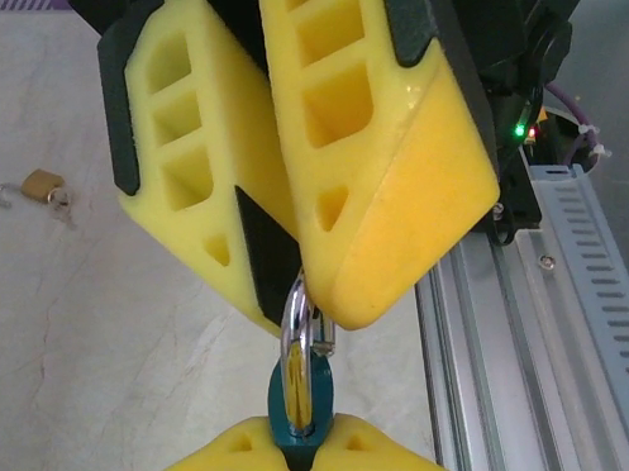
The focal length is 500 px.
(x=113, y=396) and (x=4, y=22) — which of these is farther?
(x=4, y=22)

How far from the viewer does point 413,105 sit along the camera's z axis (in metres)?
0.066

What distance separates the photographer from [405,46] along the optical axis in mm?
68

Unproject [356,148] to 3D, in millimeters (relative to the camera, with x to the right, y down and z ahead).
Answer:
(6, -12, 69)

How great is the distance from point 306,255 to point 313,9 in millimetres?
37

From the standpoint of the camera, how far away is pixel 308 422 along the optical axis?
0.253ft

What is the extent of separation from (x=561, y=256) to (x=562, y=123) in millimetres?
150

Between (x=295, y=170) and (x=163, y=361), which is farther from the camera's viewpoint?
(x=163, y=361)

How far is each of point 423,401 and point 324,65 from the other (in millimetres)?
251

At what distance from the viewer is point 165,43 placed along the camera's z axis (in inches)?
3.63

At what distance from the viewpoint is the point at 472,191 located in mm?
78

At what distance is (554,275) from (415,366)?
12.4 centimetres

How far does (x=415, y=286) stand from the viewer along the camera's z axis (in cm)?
34.1

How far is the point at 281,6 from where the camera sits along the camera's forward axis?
0.260 feet

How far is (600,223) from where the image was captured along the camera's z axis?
0.375m

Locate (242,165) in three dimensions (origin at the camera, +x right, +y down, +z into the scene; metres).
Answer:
(-0.012, -0.011, 0.081)

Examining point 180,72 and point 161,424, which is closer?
point 180,72
